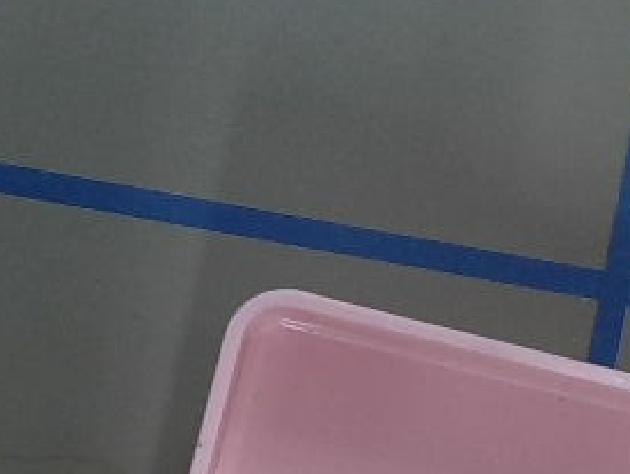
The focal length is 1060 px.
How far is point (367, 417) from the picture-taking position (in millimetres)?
365

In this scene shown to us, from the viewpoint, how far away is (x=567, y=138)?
378 millimetres

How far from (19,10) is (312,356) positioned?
0.510ft

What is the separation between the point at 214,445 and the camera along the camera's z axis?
26.3 centimetres

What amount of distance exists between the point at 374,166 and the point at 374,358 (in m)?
0.066

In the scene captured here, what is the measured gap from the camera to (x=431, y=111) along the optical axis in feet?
1.225

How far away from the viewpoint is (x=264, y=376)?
36.1cm

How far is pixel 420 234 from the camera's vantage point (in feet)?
1.220

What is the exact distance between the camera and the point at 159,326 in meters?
0.361

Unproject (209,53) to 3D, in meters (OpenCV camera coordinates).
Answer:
(-0.036, -0.063, 0.366)

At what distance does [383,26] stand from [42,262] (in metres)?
0.143

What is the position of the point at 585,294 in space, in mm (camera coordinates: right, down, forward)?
(93, 20, 377)

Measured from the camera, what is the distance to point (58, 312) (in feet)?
1.175

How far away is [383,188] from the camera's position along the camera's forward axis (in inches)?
14.60

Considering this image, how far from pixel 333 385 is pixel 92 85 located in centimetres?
13.2

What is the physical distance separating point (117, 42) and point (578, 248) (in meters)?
0.174

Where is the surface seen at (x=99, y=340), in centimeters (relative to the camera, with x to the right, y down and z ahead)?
(-7.4, 3.5, 35.9)

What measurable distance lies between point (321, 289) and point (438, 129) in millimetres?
69
